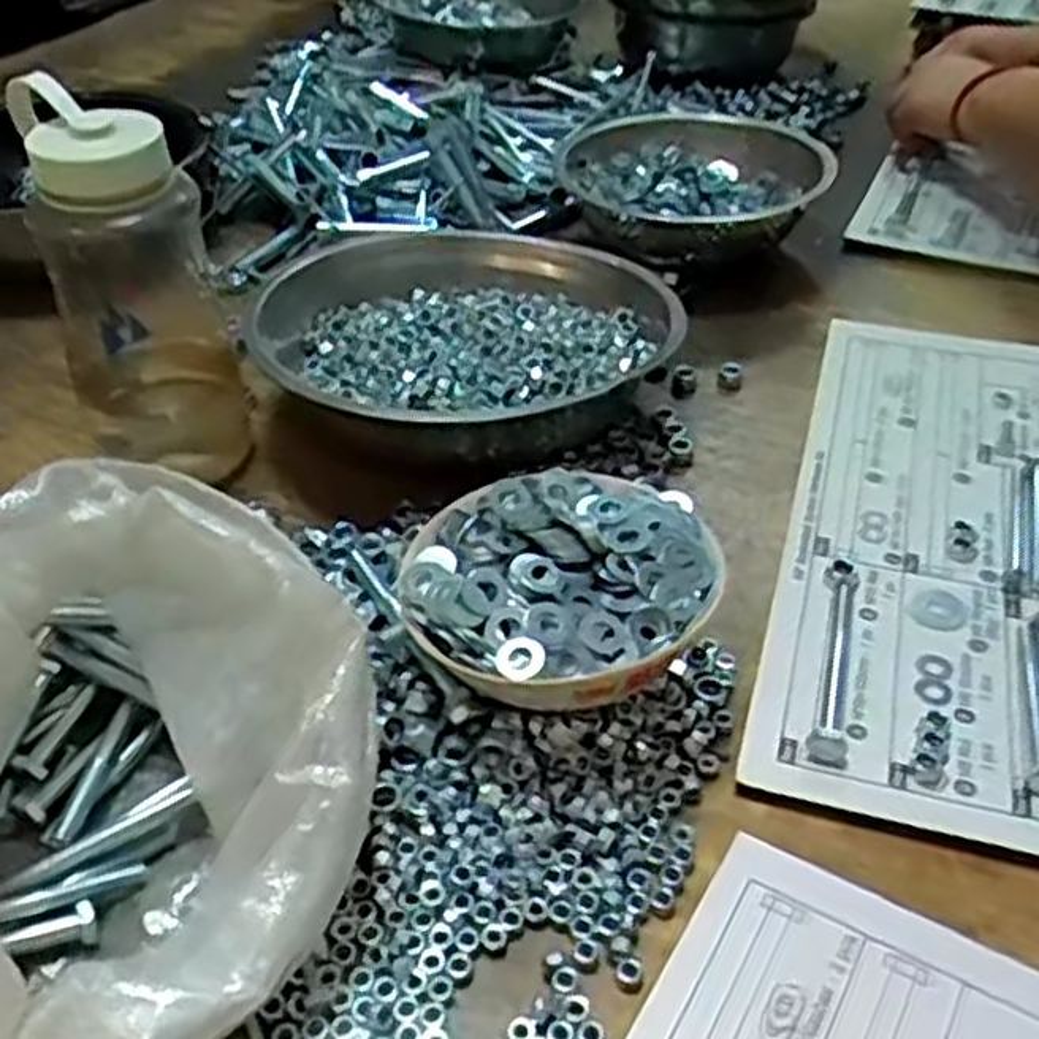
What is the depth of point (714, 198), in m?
0.822
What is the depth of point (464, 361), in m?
0.646
